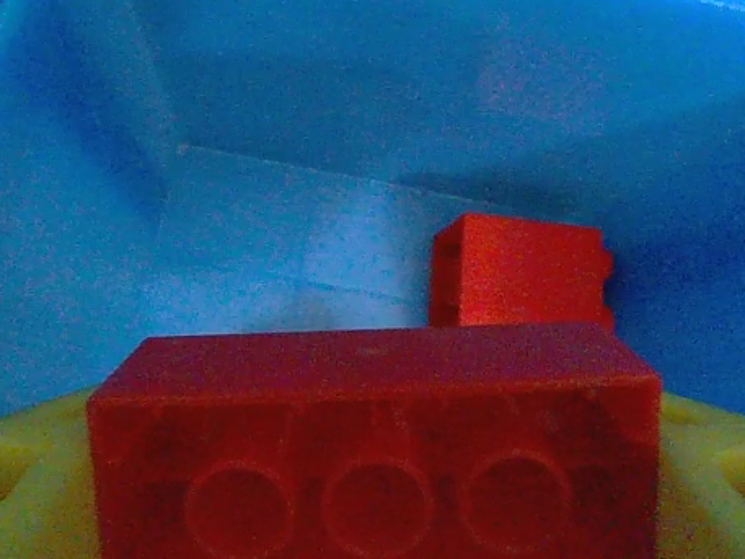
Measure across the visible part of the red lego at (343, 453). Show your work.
Actual span ≈ 6.3 cm
Edge pixels: (94, 458), (658, 448)
Span in pixels = √((658 − 94)² + (458 − 448)²) = 564 px
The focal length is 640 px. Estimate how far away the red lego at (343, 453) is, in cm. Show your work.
Depth = focal length × actual span ÷ span in pixels = 640 × 6.3 ÷ 564 = 7.1 cm
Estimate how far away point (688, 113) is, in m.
0.124
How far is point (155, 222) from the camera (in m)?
0.177
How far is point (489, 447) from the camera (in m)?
0.069
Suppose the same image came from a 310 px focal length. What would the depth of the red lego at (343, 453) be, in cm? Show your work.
Depth = focal length × actual span ÷ span in pixels = 310 × 6.3 ÷ 564 = 3.5 cm
